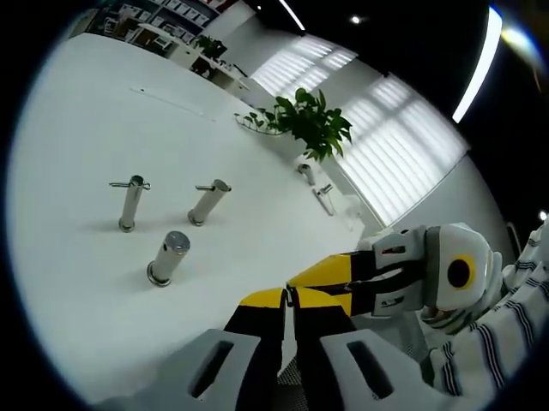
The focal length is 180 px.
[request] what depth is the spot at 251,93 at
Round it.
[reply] 124 in
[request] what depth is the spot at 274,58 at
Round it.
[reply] 117 in
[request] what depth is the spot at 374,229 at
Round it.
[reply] 84 in
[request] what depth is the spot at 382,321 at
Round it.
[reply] 9 in
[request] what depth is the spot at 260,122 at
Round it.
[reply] 26 in
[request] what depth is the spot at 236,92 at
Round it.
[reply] 102 in
